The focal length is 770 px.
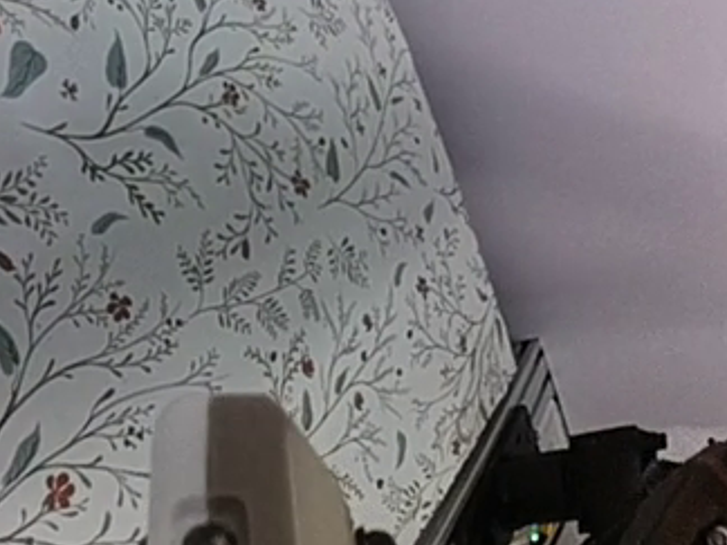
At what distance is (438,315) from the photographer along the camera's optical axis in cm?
61.5

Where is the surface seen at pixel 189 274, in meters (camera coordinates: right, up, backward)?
(-0.086, -0.002, -0.372)

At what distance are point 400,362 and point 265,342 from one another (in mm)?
153

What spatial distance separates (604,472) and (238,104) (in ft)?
1.253

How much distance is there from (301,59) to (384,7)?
19.4cm

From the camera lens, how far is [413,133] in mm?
652

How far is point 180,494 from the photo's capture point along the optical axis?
7.3cm

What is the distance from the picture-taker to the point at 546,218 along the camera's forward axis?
0.767 meters

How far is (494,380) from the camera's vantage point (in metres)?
0.693

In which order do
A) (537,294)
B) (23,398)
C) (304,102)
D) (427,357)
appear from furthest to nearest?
1. (537,294)
2. (427,357)
3. (304,102)
4. (23,398)

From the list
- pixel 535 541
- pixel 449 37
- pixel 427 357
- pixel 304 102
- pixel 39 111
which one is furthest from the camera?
pixel 449 37

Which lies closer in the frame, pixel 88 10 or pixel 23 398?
pixel 23 398

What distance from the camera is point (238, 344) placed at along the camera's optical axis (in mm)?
394

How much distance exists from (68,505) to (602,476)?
41.4 cm

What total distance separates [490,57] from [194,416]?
0.702 m

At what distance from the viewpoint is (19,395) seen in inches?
10.72

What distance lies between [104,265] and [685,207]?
0.577m

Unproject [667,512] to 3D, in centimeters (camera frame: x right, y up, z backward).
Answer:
(7.0, -5.6, -16.2)

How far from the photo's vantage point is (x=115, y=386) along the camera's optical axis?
1.035ft

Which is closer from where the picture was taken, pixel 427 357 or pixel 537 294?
pixel 427 357

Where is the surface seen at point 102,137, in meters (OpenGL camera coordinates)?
(-0.121, 0.062, -0.337)

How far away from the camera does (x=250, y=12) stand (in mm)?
470

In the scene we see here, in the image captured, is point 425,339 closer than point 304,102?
No
